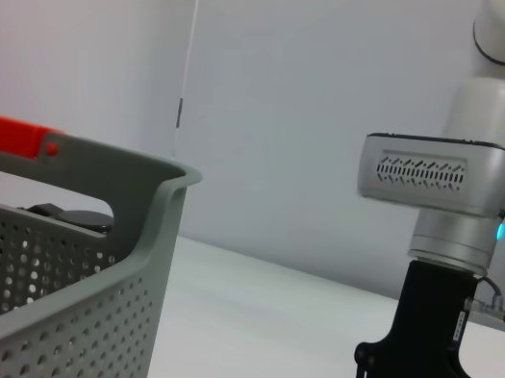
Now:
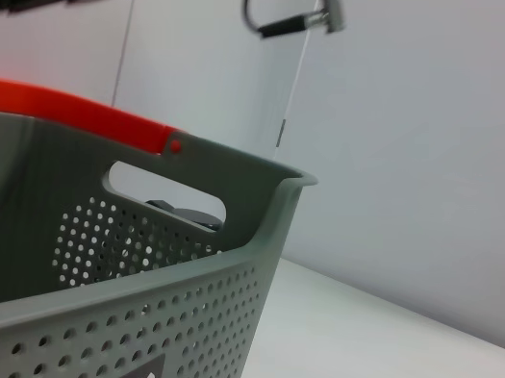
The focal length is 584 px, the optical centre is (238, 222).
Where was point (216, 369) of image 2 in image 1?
out of view
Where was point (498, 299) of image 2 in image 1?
[403, 258]
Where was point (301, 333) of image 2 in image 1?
[215, 318]
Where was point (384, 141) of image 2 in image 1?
[282, 114]
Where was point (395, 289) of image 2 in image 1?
[307, 259]
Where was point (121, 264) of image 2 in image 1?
[8, 280]
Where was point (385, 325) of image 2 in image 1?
[298, 297]
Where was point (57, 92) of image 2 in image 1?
out of view
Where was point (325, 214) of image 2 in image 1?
[232, 192]
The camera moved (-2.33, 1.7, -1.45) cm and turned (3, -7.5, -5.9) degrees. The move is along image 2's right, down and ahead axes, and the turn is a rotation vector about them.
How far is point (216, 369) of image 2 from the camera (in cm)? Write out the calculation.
Same point in image 1: out of view, so can't triangulate
Estimated depth: about 32.7 cm
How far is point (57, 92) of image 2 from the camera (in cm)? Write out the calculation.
Same point in image 1: out of view, so can't triangulate
Estimated depth: about 46.3 cm
